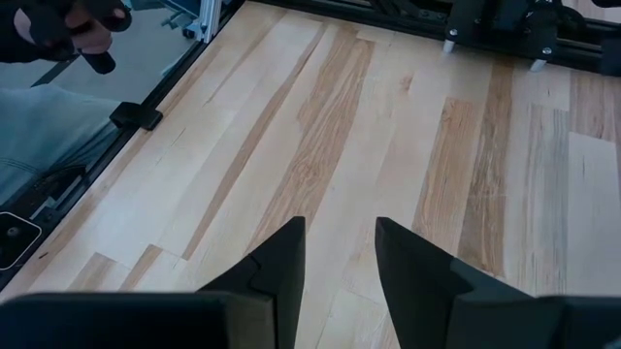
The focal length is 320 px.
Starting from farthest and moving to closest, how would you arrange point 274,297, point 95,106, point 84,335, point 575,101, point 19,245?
point 95,106 > point 575,101 > point 19,245 > point 274,297 > point 84,335

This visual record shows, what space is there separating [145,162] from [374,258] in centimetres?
25.9

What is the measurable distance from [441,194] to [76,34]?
0.400 m

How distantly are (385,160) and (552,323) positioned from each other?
29.9 centimetres

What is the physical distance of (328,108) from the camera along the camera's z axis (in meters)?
0.368

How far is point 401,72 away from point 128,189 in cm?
34.1

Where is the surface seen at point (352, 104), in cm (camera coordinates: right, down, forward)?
(4.9, -8.4, 36.9)

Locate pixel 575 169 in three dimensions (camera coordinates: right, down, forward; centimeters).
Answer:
(26.7, -0.7, 31.4)

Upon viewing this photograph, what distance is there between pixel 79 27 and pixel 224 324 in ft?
1.289

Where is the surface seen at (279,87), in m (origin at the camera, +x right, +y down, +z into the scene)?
(-0.038, -0.108, 0.388)

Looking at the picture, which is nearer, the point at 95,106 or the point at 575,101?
the point at 575,101

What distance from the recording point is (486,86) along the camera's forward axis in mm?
374

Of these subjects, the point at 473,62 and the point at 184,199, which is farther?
the point at 473,62

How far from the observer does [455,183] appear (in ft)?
1.023

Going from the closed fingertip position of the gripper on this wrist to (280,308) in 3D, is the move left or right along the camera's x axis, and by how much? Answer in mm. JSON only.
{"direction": "left", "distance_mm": 17}

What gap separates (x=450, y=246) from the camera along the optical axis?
0.921 feet

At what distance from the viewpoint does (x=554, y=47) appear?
0.365 m

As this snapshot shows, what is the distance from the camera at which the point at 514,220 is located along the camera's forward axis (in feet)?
0.952

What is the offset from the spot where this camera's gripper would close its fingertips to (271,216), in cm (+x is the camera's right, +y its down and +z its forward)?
(-4.9, 2.1, 19.3)

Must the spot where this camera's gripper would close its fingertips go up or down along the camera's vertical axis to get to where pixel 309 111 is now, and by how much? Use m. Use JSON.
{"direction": "up", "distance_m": 0.093}

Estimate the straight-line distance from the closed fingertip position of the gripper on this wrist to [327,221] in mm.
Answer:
190

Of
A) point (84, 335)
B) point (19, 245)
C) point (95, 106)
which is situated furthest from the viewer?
point (95, 106)

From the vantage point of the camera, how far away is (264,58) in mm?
415

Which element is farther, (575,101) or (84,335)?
(575,101)

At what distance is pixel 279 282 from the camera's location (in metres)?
0.064

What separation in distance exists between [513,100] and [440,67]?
0.093m

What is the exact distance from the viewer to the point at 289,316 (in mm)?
76
